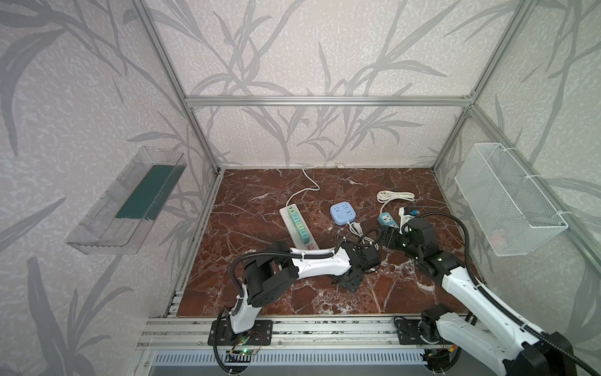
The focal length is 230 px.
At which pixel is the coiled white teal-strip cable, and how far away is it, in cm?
(384, 196), 109.9 cm
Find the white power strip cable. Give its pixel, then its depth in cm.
(306, 190), 114.6 cm
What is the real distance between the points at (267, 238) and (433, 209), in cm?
77.7
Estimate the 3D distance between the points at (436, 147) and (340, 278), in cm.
86.9
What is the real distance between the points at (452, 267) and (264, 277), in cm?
44.9
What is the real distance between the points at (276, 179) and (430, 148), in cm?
82.6
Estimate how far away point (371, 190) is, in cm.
114.8
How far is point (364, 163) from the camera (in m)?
1.28
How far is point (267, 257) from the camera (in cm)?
50.5
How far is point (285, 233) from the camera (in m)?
1.00
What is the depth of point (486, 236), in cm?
76.6
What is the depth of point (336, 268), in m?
0.58
